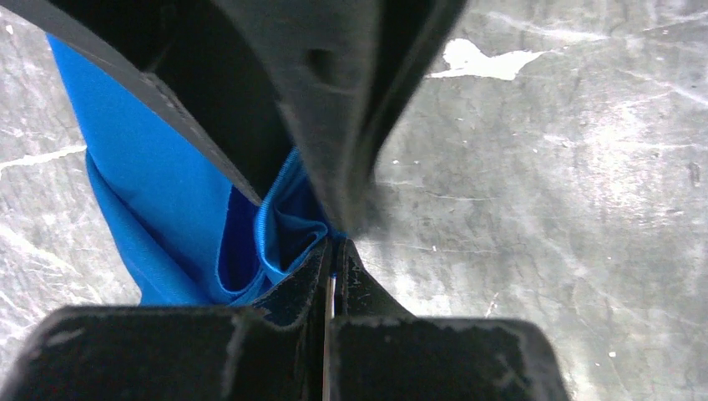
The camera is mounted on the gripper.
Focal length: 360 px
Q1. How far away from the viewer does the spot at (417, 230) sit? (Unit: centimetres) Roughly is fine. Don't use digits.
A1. Sixteen centimetres.

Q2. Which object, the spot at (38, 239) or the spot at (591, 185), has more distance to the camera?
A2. The spot at (38, 239).

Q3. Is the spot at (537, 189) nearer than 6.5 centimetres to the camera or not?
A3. No.

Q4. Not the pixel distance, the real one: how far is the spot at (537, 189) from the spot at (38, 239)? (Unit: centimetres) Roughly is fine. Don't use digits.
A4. Twenty-nine centimetres.

